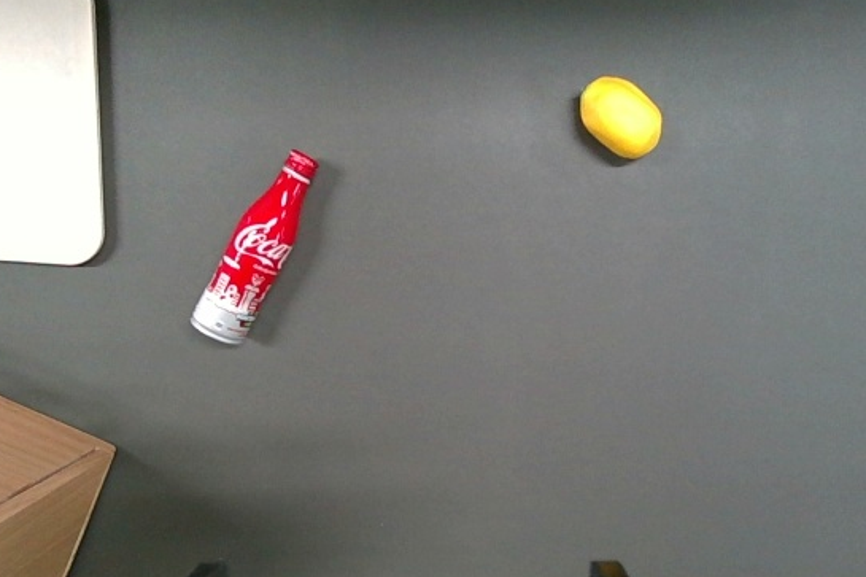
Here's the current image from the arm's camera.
A lid slides in horizontally and hides the bottle at [262, 242] only after hiding the yellow lemon. From which side of the image does it enter: left or right?
Answer:
Right
Which is nearer the left edge of the frame, the bottle at [262, 242] or the yellow lemon?
Answer:
The bottle
Sliding a ruler held flat across the picture from its top edge downward, which of the bottle at [262, 242] or the yellow lemon does the ruler reach first?
Answer:
The yellow lemon
